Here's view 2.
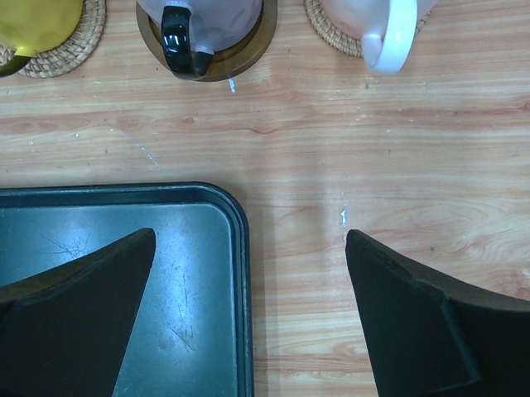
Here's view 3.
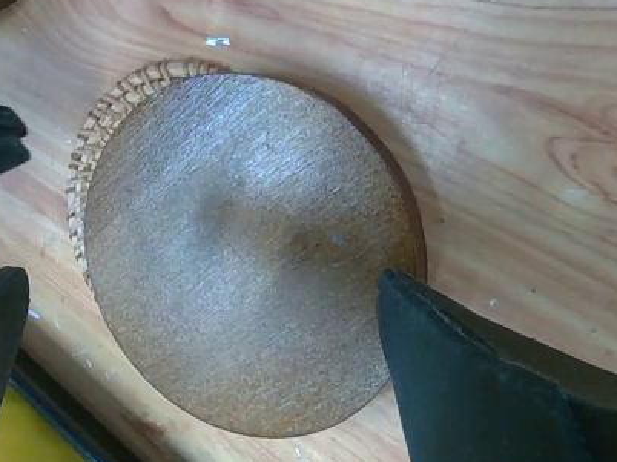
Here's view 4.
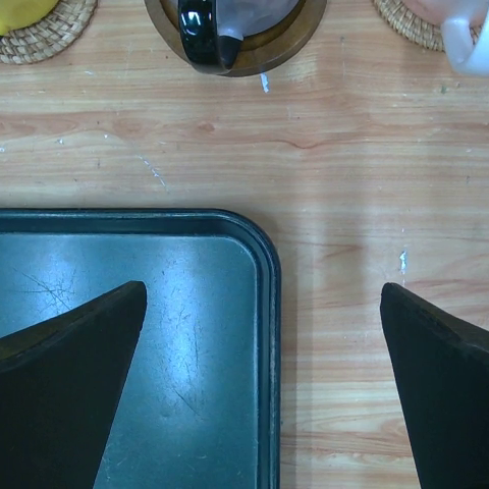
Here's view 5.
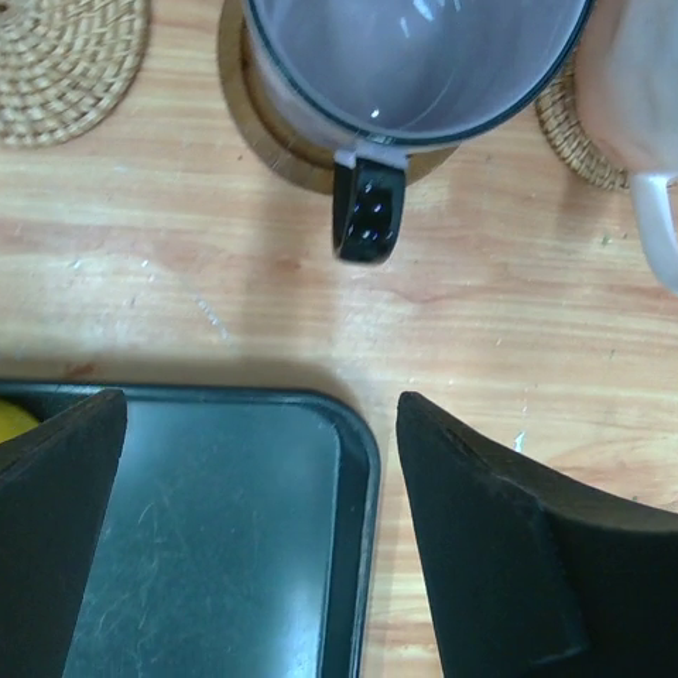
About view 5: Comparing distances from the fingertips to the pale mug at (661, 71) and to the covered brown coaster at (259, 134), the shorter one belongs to the covered brown coaster.
